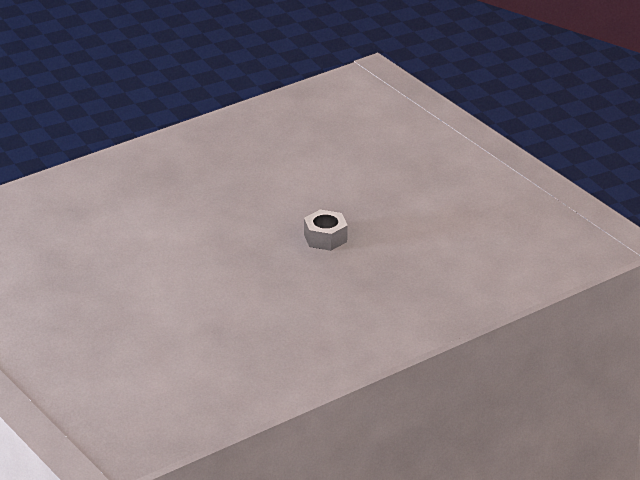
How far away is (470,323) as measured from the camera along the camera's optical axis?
1038mm

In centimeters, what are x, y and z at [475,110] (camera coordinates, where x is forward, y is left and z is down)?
(370.5, -25.9, -21.6)

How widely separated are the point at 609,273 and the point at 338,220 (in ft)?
0.440

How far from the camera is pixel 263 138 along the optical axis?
46.20 inches

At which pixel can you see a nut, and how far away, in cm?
(325,230), 108.3 cm

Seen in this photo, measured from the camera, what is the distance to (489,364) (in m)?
1.045

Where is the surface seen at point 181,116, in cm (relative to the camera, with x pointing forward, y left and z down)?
(367.6, 22.9, -20.4)

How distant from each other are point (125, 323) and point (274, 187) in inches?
5.38

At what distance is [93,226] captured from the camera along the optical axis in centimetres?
110.2

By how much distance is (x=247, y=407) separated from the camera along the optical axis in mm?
984

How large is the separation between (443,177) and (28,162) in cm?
246.6

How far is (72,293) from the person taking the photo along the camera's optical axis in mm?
1054

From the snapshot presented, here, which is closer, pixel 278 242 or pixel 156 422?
pixel 156 422

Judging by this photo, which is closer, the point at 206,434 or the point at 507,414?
the point at 206,434

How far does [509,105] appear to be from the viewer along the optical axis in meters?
3.721

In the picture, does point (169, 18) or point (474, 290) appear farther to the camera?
point (169, 18)

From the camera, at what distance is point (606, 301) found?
1.077 meters

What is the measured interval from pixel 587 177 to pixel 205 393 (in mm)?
2595
